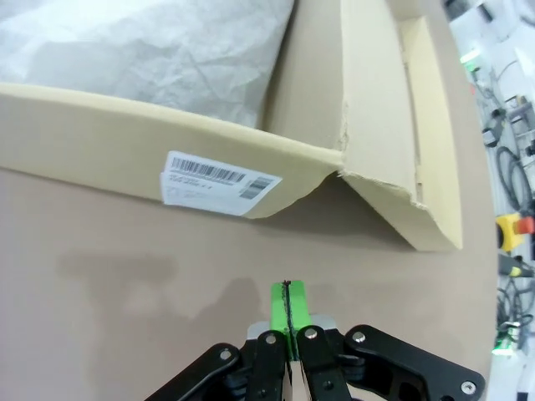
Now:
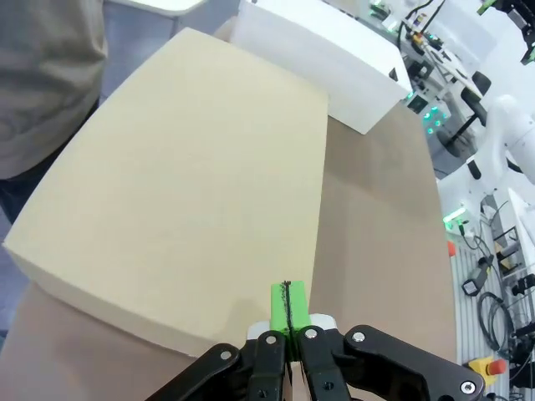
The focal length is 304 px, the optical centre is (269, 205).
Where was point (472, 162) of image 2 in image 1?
[484, 4]
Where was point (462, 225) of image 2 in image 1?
[474, 71]
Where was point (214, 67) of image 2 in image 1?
out of view
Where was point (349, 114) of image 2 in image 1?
out of view
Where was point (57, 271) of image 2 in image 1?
out of view
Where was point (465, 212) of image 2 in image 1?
[477, 57]
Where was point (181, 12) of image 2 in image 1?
out of view
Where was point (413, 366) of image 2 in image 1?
on the gripper
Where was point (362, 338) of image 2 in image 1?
on the gripper
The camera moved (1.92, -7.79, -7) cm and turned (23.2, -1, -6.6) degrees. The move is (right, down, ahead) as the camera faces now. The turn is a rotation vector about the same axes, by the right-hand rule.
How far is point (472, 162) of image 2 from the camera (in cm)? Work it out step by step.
In image 1: (484, 4)
Lens distortion: too large to triangulate
Depth ≈ 67.2 cm
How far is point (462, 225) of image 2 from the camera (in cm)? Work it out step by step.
In image 1: (474, 71)
Lens distortion: too large to triangulate
Depth ≈ 75.2 cm
